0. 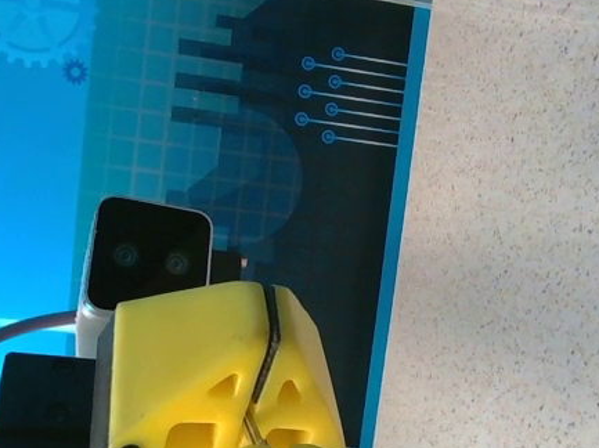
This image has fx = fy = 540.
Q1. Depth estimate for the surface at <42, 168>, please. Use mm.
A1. Roughly 677 mm from the viewpoint.

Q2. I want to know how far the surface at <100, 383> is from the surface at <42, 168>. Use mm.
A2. It comes to 633 mm.

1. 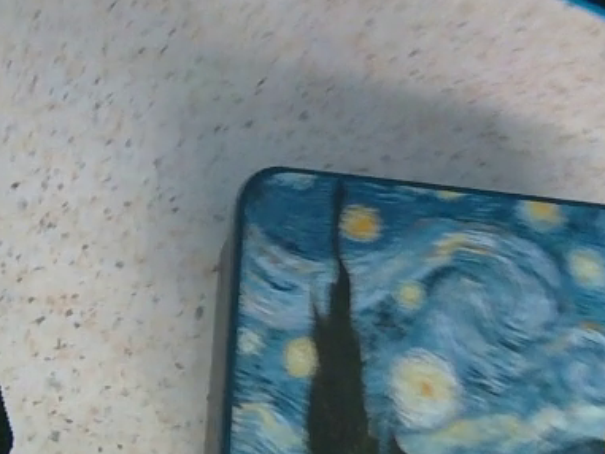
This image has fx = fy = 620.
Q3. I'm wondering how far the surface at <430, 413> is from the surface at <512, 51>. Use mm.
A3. It comes to 227 mm.

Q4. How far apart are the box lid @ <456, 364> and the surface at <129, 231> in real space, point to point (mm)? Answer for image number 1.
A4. About 142 mm, straight-line.

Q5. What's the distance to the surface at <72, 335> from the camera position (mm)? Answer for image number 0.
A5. 674 mm from the camera.

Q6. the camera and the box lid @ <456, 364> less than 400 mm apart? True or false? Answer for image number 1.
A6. true

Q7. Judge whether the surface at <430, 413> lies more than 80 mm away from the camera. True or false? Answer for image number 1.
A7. true

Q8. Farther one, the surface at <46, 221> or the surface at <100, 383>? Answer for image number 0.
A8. The more distant is the surface at <46, 221>.

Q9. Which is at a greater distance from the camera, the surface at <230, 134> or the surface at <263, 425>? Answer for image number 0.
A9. That's the surface at <230, 134>.

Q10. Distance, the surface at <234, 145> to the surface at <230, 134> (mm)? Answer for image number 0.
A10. I get 15 mm.

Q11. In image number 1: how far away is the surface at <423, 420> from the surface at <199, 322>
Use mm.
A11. The distance is about 104 mm.

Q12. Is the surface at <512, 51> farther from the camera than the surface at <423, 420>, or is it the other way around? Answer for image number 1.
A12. The surface at <512, 51>, by depth.

